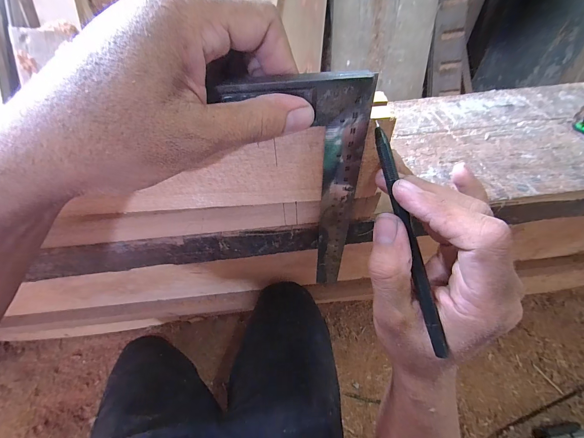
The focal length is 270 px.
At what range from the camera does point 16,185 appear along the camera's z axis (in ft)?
0.349

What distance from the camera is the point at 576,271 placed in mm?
763

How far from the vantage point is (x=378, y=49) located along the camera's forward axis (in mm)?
772

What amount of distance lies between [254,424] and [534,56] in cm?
135.4

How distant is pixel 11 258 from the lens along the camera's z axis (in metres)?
0.146

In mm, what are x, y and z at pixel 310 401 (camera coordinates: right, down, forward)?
(29, 289, 422)

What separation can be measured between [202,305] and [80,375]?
0.471 meters

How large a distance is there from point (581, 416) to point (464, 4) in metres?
1.164

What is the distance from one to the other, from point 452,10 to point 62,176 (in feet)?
3.377

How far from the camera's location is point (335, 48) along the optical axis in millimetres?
777

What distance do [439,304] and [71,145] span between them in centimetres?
19.5

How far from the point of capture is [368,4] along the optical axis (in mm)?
731

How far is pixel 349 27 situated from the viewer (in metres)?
0.753

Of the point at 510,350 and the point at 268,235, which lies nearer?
the point at 268,235

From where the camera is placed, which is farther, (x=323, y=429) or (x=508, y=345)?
(x=508, y=345)

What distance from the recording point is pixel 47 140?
103mm

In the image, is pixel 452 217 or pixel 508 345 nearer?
pixel 452 217

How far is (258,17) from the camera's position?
0.125 m

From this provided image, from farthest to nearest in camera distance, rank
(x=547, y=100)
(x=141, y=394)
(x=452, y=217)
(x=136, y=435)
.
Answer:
(x=141, y=394) → (x=136, y=435) → (x=547, y=100) → (x=452, y=217)

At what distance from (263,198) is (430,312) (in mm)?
138

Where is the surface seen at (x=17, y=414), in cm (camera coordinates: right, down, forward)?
(-72.3, 51.5, 70.4)

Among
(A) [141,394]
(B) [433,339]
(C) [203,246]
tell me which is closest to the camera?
(B) [433,339]

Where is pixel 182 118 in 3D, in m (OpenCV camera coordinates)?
(-0.049, -0.044, 0.118)
